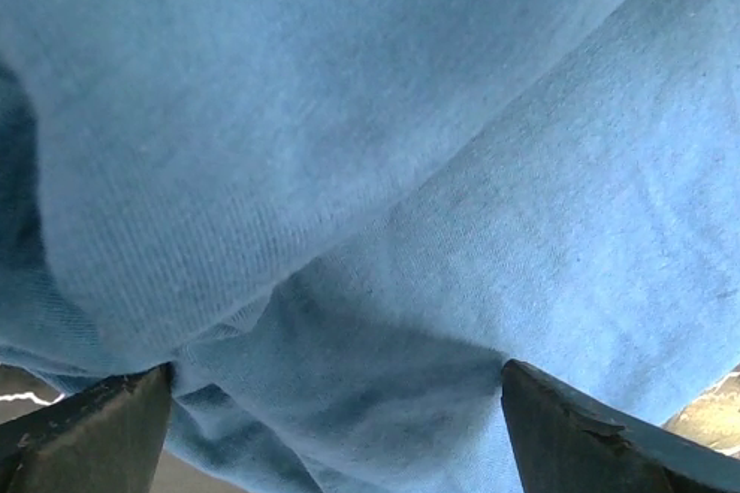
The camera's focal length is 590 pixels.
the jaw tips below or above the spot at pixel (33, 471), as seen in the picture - above
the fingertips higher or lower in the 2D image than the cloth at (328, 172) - lower
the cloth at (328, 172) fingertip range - 0.086 metres
